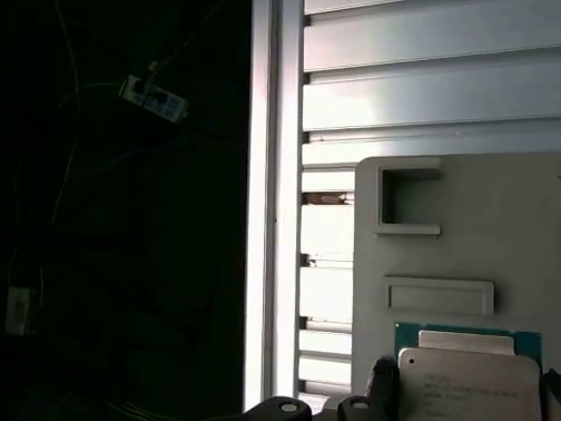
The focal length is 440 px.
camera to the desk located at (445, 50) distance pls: 251 mm.
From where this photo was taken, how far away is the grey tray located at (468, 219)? 236 mm.
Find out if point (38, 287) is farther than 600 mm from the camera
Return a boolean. True
